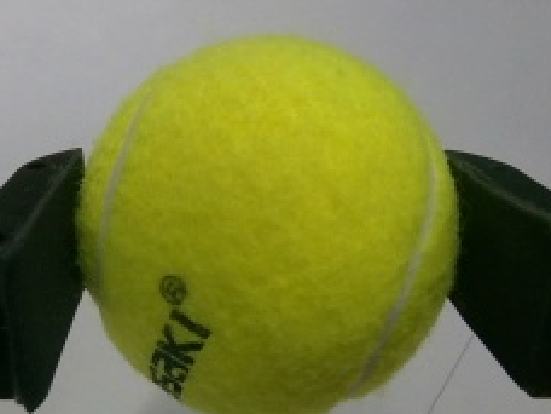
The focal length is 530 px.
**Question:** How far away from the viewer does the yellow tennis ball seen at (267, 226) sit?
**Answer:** About 60 mm.

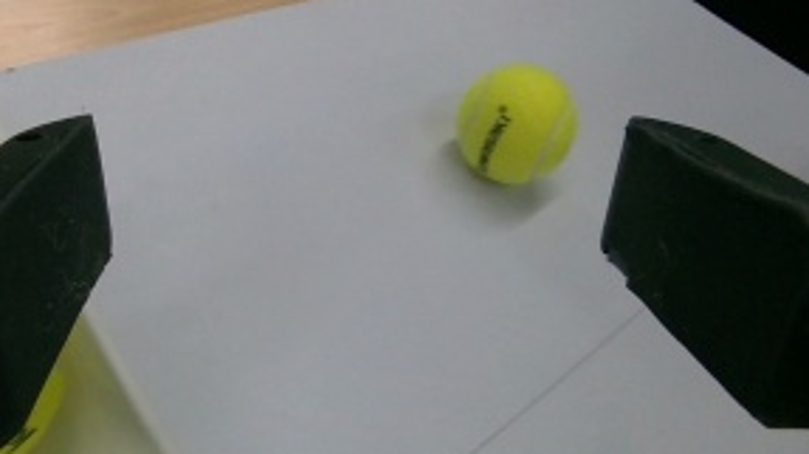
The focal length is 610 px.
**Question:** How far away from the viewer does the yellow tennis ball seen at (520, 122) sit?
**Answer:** About 321 mm.

